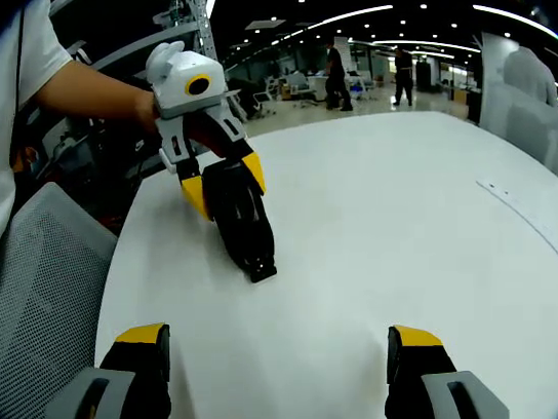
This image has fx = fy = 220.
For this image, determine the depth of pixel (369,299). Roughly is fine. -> Roughly 6 in
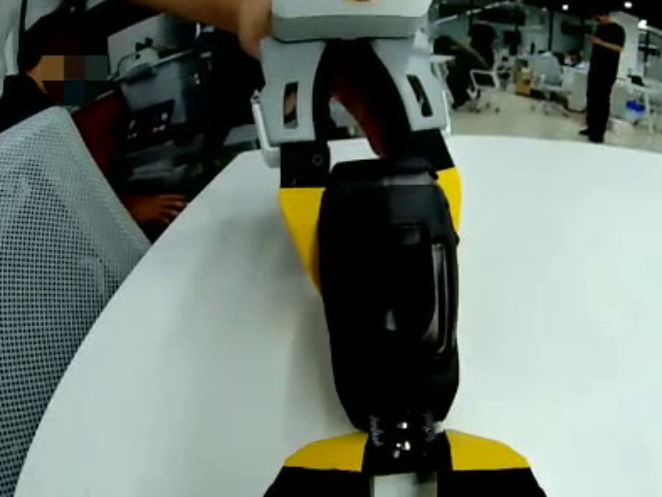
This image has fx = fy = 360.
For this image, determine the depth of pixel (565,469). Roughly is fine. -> Roughly 4 in
